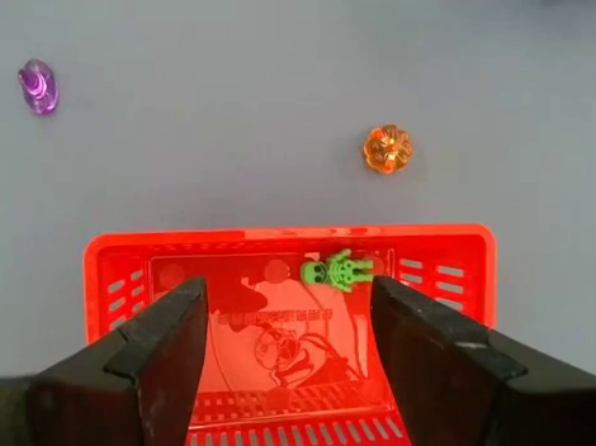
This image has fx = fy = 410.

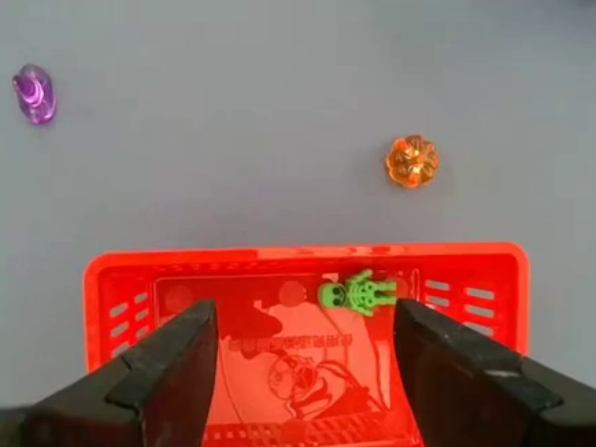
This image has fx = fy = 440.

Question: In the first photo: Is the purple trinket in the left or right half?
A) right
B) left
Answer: B) left

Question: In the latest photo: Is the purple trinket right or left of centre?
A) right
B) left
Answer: B) left

